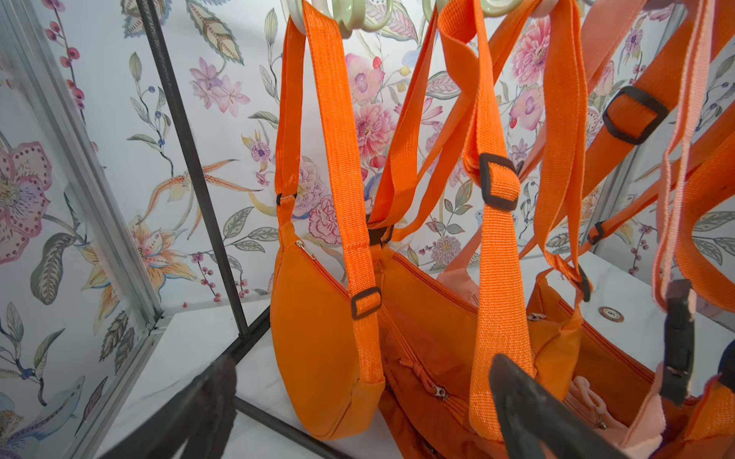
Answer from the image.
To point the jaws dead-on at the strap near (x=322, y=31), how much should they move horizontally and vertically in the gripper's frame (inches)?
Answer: 1.2in left, 4.7in up
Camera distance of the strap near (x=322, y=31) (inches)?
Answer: 7.3in
